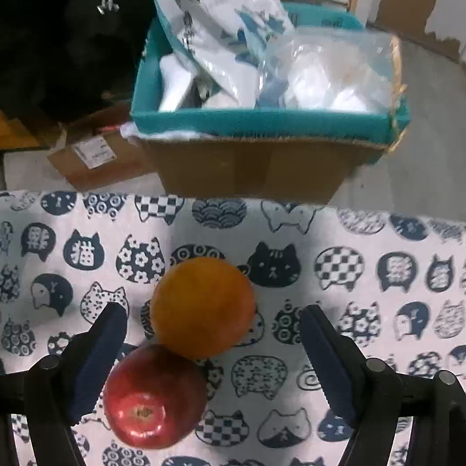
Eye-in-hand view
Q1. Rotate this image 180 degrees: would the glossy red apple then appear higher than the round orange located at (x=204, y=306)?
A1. Yes.

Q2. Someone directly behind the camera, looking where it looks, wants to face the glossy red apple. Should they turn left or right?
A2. Left.

